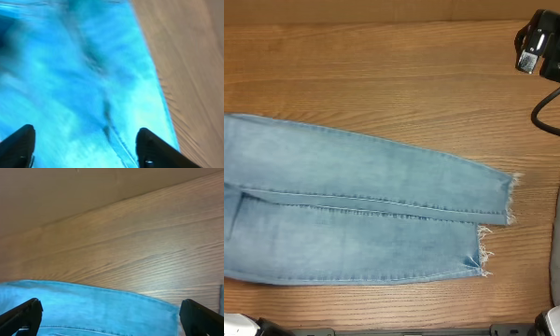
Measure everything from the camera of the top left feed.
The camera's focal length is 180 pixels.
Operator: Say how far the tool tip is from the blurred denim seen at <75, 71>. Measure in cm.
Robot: 28.5
